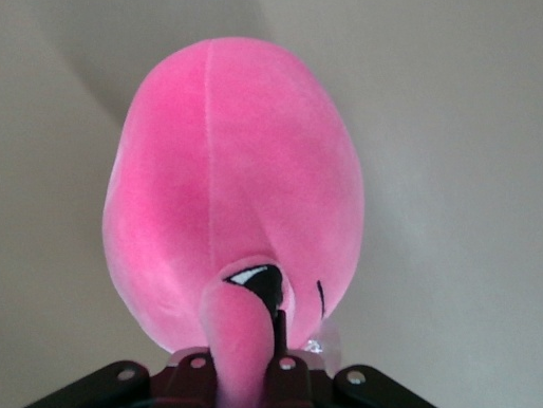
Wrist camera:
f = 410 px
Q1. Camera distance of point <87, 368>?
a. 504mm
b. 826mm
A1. a

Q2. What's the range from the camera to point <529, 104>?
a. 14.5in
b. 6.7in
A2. a

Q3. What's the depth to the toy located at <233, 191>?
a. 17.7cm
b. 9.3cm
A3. a

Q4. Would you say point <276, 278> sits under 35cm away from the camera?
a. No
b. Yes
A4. b

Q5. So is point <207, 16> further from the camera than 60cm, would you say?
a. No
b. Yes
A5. a

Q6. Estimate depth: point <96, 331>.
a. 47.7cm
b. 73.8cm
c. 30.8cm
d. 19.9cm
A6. a

